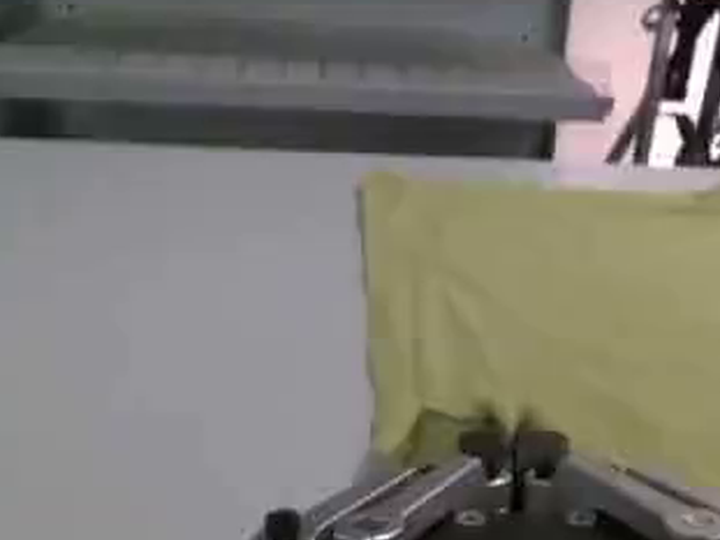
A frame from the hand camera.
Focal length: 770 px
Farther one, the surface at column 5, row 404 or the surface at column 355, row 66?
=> surface at column 355, row 66
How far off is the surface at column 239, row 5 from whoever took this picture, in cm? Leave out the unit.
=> 135.6
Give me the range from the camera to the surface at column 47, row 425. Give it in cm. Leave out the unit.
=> 31.3
